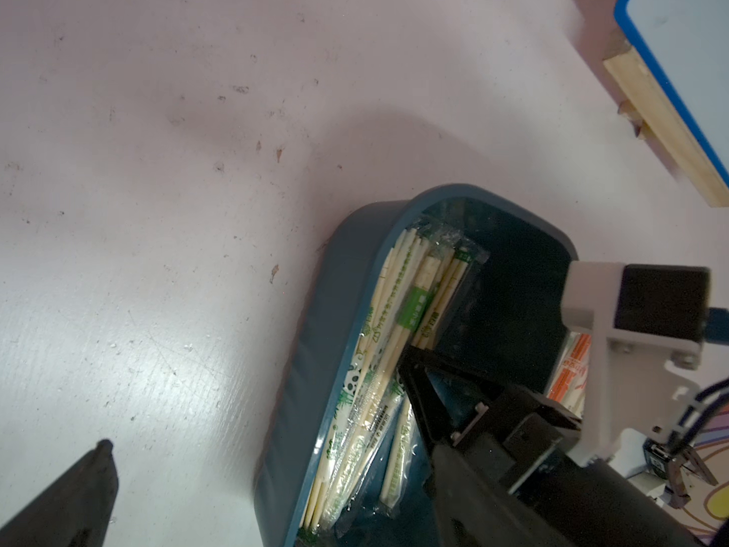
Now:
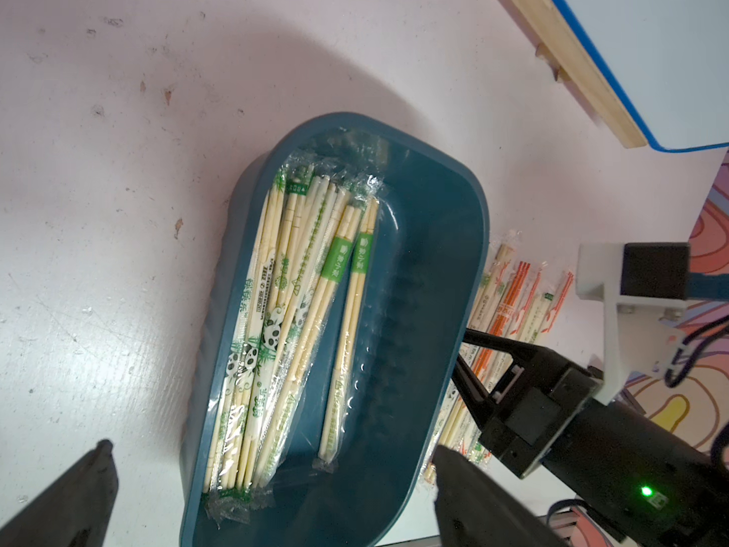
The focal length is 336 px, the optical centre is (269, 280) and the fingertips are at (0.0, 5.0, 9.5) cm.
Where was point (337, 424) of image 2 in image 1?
[401, 470]
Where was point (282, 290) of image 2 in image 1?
[365, 337]
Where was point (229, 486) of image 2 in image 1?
[300, 526]
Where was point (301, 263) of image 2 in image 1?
[382, 311]
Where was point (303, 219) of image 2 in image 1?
[389, 270]
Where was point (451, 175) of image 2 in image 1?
[544, 238]
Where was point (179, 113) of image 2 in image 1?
[286, 169]
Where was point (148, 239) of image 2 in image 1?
[247, 283]
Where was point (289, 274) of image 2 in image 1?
[372, 322]
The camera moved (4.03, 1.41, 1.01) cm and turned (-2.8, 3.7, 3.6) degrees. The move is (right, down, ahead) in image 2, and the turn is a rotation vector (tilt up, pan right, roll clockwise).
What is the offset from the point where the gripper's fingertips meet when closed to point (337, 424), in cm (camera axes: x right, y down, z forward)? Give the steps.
In image 1: (401, 470)
Lens distortion: small
Corrected for the turn = (401, 470) rotated by (2.8, -3.7, -3.6) degrees = (384, 437)
Shift in x = 384 - 337 = 47 px
Pixels from centre = 384 - 269 = 115 px
Depth = (focal length × move right - pixels from centre × move ahead) / shift = (336 × 4.03 - 115 × 1.01) / 47 = (1354.08 - 116.15) / 47 = 1237.93 / 47 = 26.3 cm
Right of the camera ≈ 5.3 cm
Down from the camera ≈ 10.5 cm
From the fingertips = (right, down, depth) - fingertips = (5.3, 10.5, 26.3) - (0.0, 5.0, 9.5) = (5.3, 5.5, 16.8) cm
Between the fingers? no
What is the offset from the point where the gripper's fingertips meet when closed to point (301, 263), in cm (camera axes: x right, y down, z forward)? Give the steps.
In image 1: (382, 311)
Lens distortion: small
Corrected for the turn = (382, 311) rotated by (2.8, -3.7, -3.6) degrees = (359, 288)
Shift in x = 359 - 301 = 58 px
Pixels from centre = 359 - 269 = 90 px
Depth = (focal length × move right - pixels from centre × move ahead) / shift = (336 × 4.03 - 90 × 1.01) / 58 = (1354.08 - 90.9) / 58 = 1263.18 / 58 = 21.8 cm
Right of the camera = (x - centre x) × depth / focal length = (301 - 269) × 21.8 / 336 = 2.1 cm
Down from the camera = (y - centre y) × depth / focal length = (263 - 280) × 21.8 / 336 = -1.1 cm
From the fingertips = (right, down, depth) - fingertips = (2.1, -1.1, 21.8) - (0.0, 5.0, 9.5) = (2.1, -6.1, 12.3) cm
Between the fingers? no
